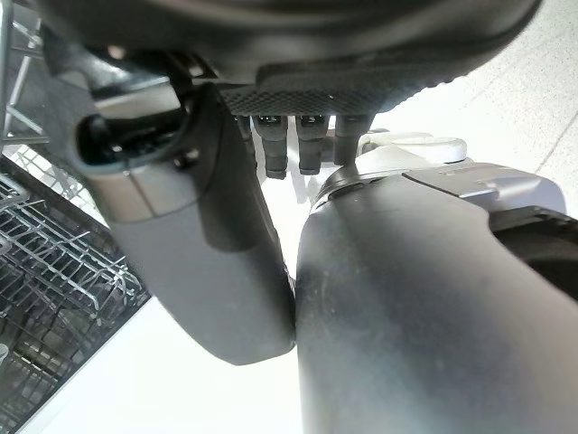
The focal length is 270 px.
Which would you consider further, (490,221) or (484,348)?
(490,221)

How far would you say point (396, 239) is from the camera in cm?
6.9

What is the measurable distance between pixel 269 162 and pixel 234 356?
11.5 cm

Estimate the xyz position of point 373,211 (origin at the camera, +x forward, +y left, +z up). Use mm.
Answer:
(84, -26, 5)

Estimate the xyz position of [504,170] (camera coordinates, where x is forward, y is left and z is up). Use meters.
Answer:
(0.094, -0.074, 0.019)

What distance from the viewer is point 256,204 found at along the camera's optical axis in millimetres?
63

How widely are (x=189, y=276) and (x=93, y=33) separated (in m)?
0.05

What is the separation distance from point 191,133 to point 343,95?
0.04 metres

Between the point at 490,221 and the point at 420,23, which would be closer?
the point at 420,23

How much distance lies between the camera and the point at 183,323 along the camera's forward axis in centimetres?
7.1

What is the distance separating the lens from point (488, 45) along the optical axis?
49 mm

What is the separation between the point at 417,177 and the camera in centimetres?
10.0

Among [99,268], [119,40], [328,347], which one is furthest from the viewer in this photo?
[99,268]

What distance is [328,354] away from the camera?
0.201 feet

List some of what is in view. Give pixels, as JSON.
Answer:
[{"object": "dishwasher basket", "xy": [46, 271]}]

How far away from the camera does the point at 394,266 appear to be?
62mm

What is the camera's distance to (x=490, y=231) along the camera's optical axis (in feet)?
0.20
